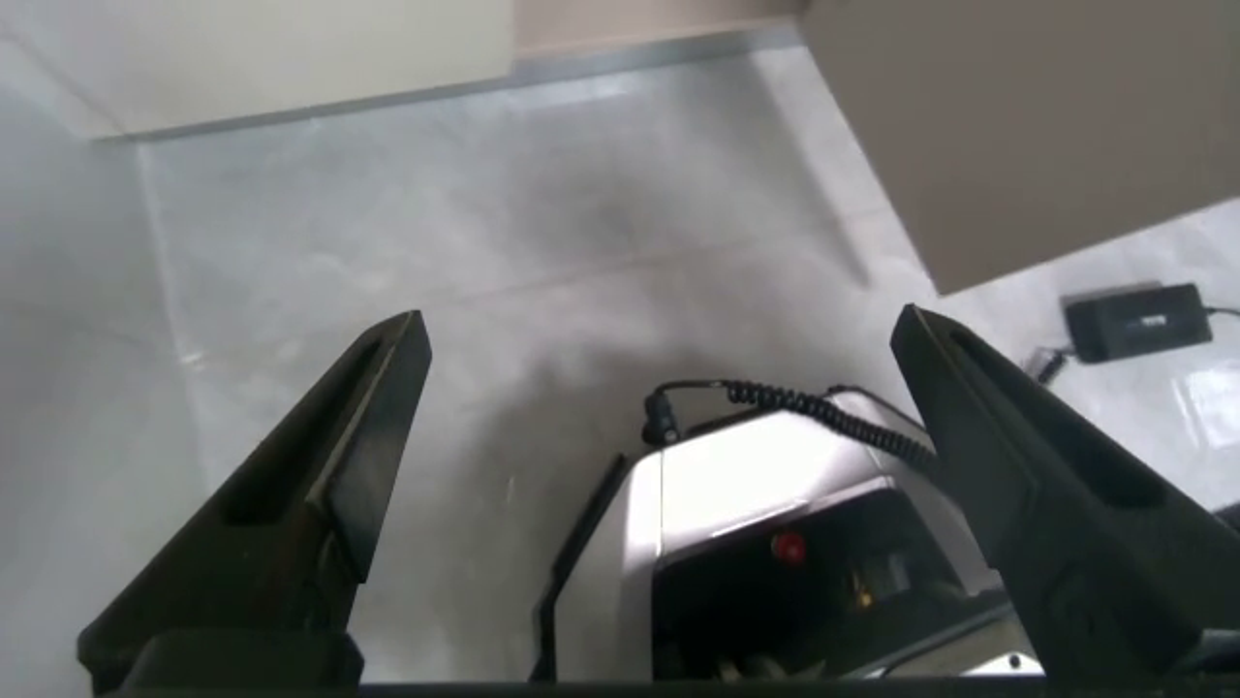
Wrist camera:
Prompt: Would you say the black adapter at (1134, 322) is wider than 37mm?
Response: Yes.

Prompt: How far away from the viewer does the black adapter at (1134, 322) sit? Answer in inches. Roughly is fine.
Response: 35in or so.

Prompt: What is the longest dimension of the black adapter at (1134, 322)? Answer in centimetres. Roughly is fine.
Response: Estimated 21cm.

